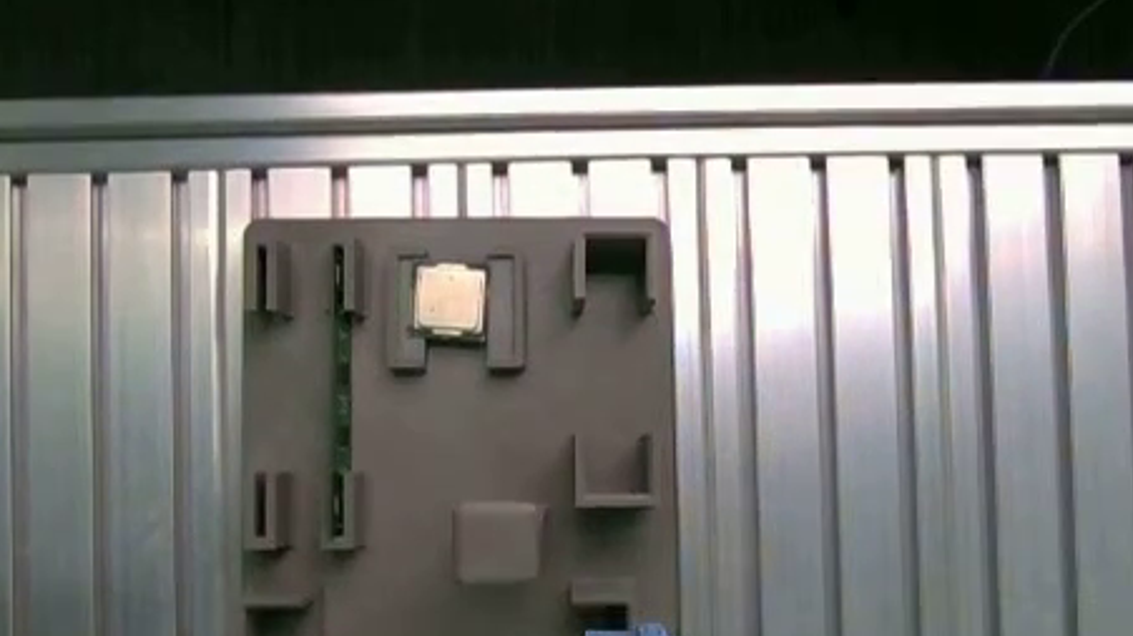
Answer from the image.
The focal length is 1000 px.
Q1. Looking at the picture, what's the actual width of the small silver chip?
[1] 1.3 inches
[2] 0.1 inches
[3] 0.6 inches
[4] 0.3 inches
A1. 1

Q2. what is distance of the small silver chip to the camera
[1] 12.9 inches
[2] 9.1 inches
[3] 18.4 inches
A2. 3

